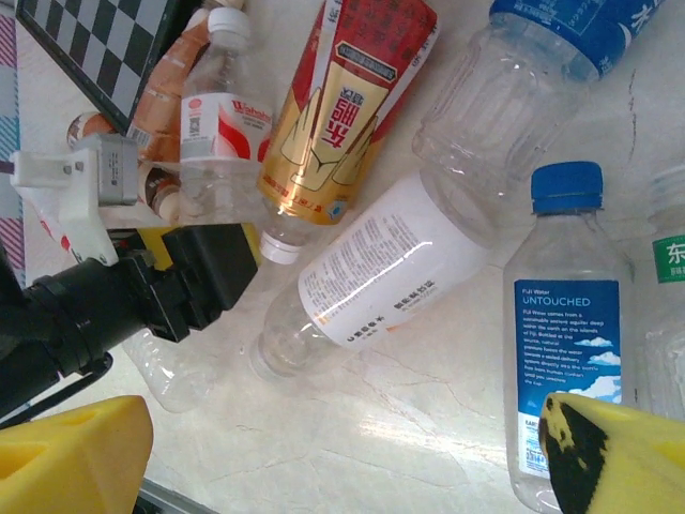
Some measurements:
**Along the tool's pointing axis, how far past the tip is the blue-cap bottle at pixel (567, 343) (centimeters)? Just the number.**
7.6

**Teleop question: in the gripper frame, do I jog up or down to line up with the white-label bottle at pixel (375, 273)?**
down

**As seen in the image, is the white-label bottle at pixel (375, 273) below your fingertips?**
No.

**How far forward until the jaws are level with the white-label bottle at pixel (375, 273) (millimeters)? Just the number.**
125

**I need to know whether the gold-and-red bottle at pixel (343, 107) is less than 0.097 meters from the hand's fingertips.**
No.

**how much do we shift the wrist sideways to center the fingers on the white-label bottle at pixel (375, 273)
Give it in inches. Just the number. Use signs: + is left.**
-0.7

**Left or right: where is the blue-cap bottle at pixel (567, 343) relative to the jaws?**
right

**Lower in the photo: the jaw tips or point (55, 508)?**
Point (55, 508).

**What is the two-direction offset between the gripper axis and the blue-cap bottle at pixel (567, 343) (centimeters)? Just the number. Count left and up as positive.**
-9.6, -3.8

